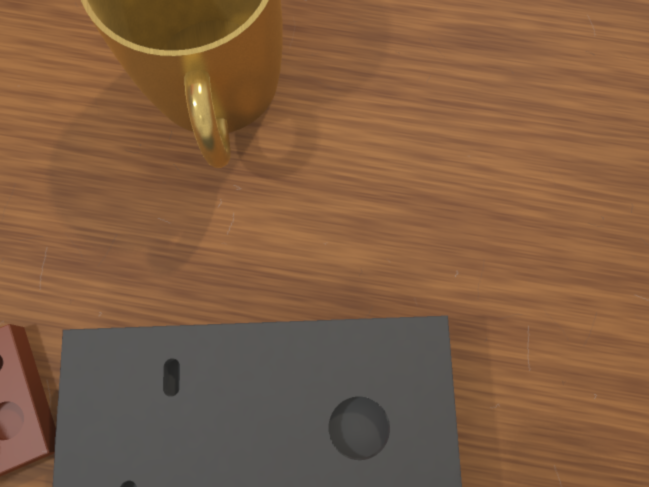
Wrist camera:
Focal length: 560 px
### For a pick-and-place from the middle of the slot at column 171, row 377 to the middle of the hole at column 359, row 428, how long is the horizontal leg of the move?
79 millimeters

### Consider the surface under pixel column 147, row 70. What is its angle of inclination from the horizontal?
89 degrees

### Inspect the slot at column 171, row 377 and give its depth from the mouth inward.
8 millimeters

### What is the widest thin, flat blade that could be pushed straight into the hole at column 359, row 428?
25 millimeters

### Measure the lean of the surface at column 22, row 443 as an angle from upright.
90 degrees

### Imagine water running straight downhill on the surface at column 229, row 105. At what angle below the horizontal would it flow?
86 degrees

